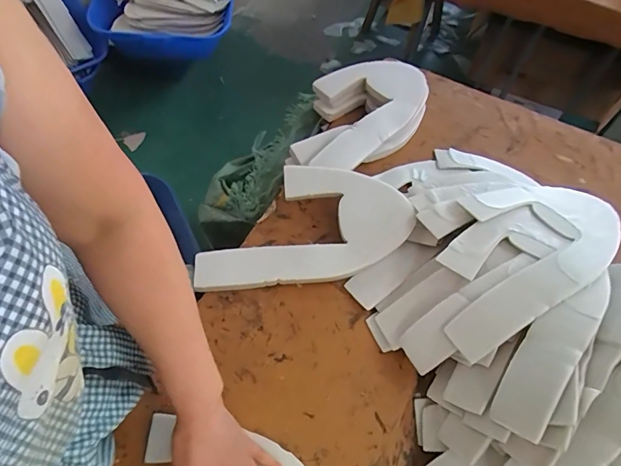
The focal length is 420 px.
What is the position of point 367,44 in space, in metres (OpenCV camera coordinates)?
(0.259, -0.860, 1.926)

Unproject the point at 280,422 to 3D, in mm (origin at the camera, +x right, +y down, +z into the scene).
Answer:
(-38, 236, 526)

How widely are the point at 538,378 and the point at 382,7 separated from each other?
1.833m

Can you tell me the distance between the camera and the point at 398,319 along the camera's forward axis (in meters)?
0.580

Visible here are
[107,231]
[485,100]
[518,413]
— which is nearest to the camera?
[107,231]

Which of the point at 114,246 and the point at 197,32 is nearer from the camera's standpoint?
the point at 114,246

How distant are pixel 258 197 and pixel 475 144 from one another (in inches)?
17.19

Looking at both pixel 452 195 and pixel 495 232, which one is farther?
pixel 452 195

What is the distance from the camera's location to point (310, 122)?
0.865 meters

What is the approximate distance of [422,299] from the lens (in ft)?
1.877

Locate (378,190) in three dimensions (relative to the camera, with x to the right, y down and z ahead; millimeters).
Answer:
(107, -66, 662)

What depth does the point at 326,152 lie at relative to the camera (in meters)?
0.694

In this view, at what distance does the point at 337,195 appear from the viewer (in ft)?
2.191

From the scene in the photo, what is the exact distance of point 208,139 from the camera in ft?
5.068

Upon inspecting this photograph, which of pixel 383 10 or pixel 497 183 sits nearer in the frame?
pixel 497 183

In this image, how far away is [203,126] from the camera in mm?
1545

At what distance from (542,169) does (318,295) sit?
19.16 inches

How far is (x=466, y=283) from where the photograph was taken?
551 mm

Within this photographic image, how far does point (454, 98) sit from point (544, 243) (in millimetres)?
414

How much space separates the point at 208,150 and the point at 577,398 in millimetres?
1373

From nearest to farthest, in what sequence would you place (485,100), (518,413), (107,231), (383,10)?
(107,231) → (518,413) → (485,100) → (383,10)

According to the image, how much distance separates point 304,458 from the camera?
0.508 meters

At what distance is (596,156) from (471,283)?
459 mm
